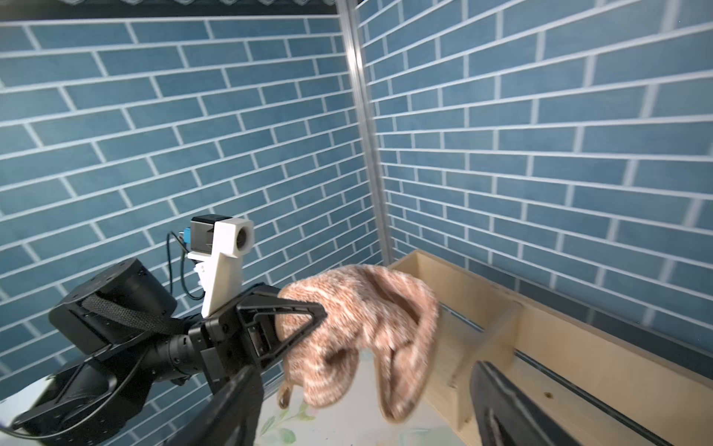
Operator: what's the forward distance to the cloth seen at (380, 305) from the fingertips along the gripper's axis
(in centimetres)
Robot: 12.5cm
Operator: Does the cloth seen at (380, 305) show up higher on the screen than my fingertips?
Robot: yes
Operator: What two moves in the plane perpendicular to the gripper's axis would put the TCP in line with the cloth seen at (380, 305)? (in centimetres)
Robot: 1.7cm to the right; 8.5cm down
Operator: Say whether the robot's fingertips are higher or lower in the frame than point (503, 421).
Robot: higher
